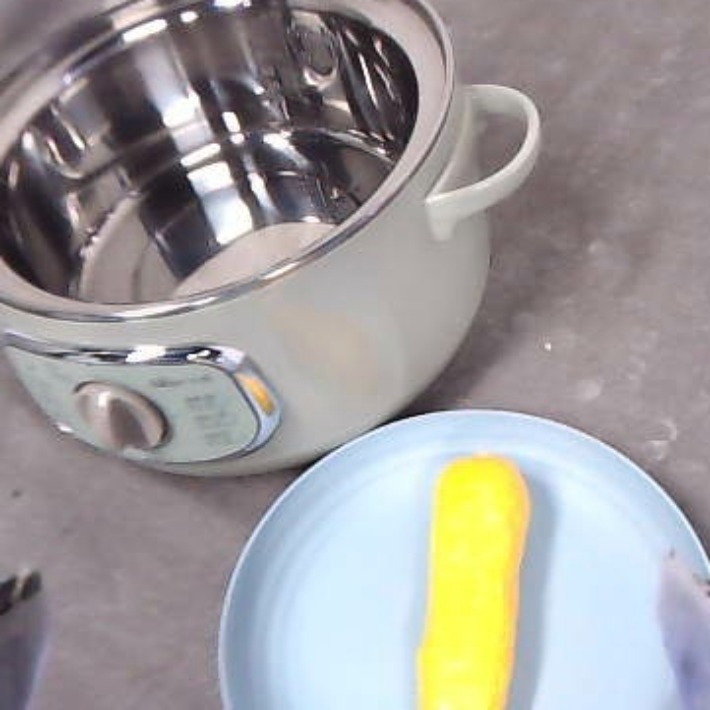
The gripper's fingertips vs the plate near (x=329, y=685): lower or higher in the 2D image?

Higher.

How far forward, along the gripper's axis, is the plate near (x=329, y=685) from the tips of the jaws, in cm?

About 19 centimeters.

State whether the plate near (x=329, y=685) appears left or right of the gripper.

Left.

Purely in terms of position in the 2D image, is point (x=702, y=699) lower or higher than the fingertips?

Lower.

